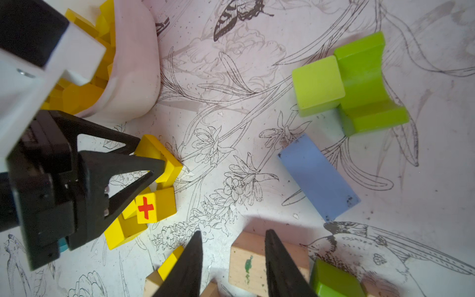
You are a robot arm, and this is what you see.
I'm trying to aim at the blue bar — tell me the sideways and up/down shift. I need it in centimeters. No need to be exact. Count right and down as positive.
+7, -1
Determine the left-right offset of the red-cross cube from the fingertips. I need it in centimeters. No need to be exact. Use signs: + is right.
-9
Relative to where the hand is now, is the tan block left or right?
right
From the end effector's own viewpoint, up or down to point at the tan block?
down
If I'm looking through this camera, how far away is the red-cross cube in centimeters? No need to be exact.
18
